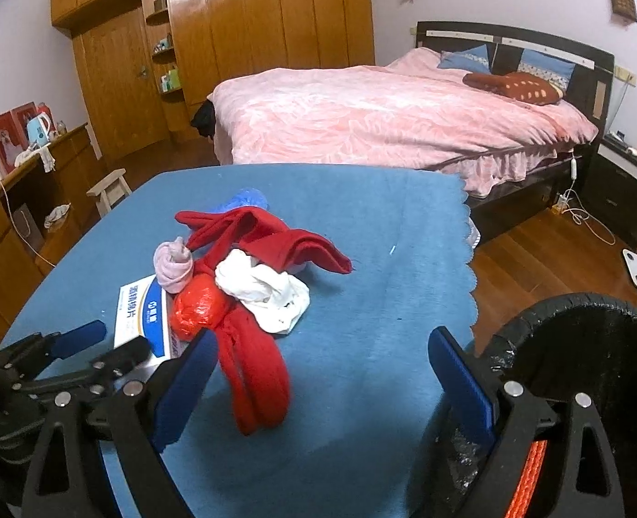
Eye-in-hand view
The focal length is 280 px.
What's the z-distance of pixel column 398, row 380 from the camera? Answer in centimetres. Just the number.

17.4

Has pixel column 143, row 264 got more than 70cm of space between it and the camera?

no

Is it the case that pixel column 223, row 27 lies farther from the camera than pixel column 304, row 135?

yes

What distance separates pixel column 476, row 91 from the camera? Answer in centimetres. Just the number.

102.5

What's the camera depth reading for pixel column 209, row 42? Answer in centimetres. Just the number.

206.1

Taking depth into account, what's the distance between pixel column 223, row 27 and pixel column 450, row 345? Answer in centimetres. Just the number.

321.2

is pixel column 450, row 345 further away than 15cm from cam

no

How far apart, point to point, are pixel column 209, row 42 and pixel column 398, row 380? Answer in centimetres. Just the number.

316.5

